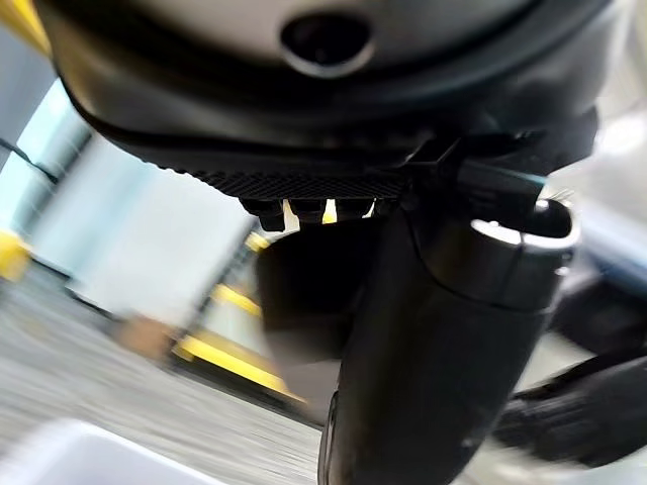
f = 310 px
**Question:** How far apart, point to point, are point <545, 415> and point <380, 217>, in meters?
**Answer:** The 3D distance between point <545, 415> and point <380, 217> comes to 0.131 metres.

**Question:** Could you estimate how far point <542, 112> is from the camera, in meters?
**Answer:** The range from the camera to point <542, 112> is 0.047 metres.

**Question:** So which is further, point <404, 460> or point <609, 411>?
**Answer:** In this photo, of point <404, 460> and point <609, 411>, the more distant one is point <609, 411>.

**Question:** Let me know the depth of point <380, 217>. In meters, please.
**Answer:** Measured from the camera, point <380, 217> is 0.106 metres away.

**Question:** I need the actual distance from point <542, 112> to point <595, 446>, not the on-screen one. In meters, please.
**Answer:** The distance separating point <542, 112> and point <595, 446> is roughly 0.164 metres.

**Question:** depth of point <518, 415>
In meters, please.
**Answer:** Along the camera's viewing axis, point <518, 415> is 0.157 metres out.

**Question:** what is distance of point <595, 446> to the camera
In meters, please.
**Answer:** The camera sees point <595, 446> at a depth of 0.137 metres.

